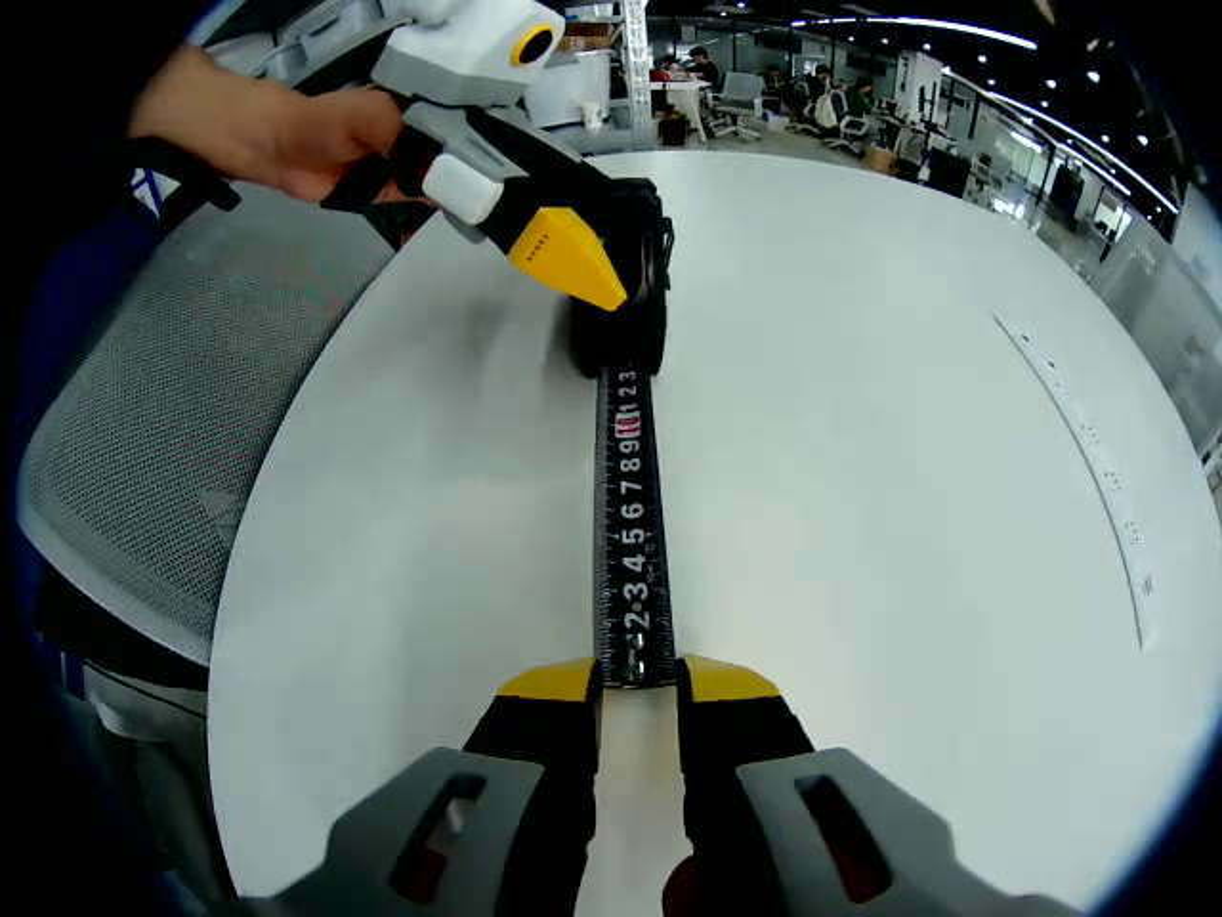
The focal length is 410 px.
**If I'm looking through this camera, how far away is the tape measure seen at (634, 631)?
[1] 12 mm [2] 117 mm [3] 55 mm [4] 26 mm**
[2] 117 mm

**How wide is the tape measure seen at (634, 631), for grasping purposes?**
23 mm

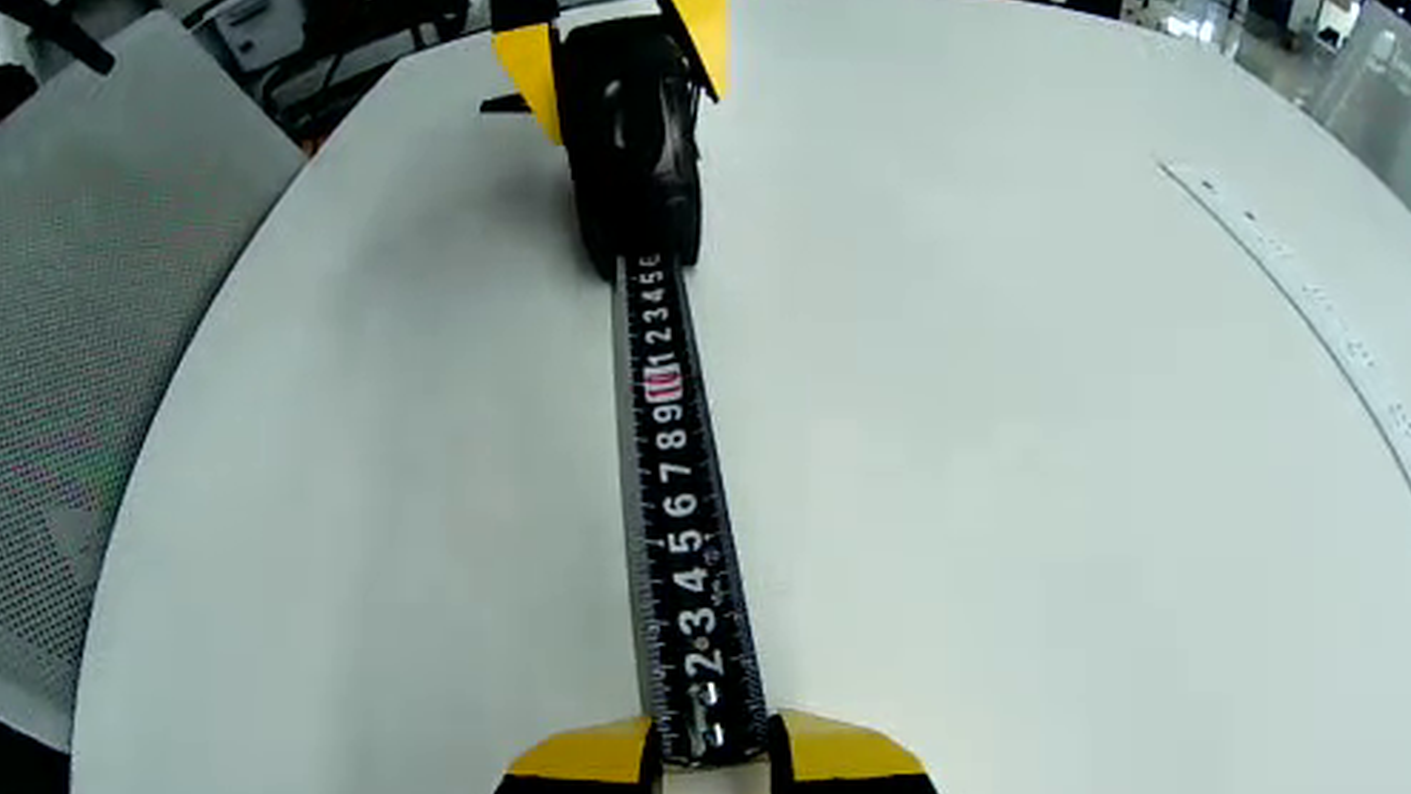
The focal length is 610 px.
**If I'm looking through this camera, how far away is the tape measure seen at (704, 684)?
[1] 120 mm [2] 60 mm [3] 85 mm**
[1] 120 mm

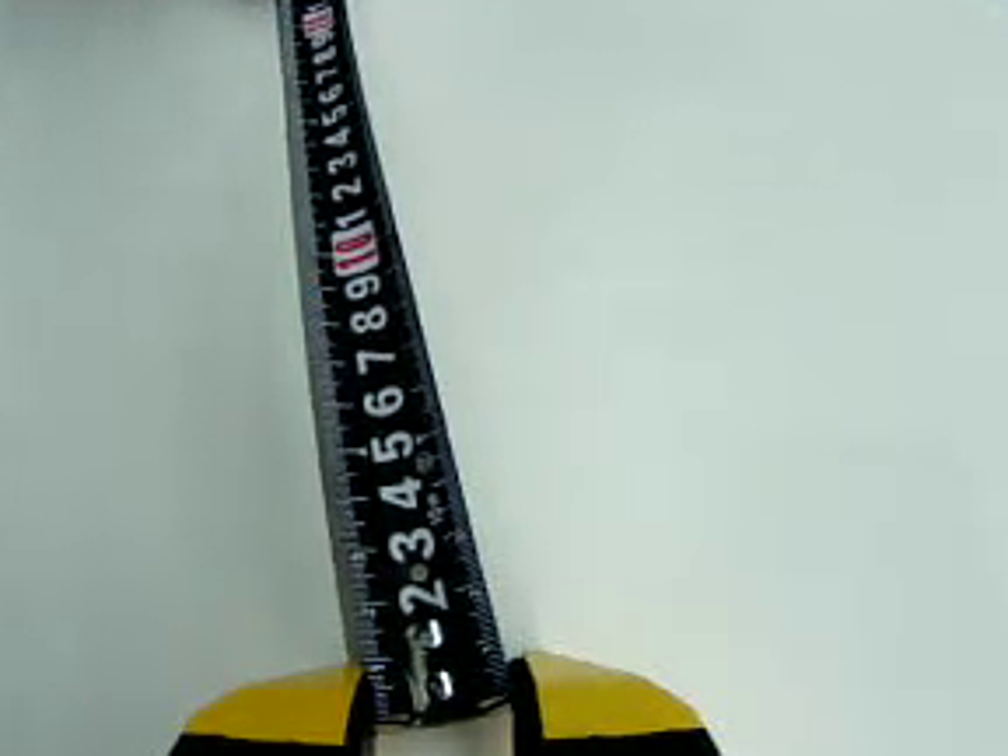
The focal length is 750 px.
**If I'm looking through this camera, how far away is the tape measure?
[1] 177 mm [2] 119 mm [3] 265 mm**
[2] 119 mm

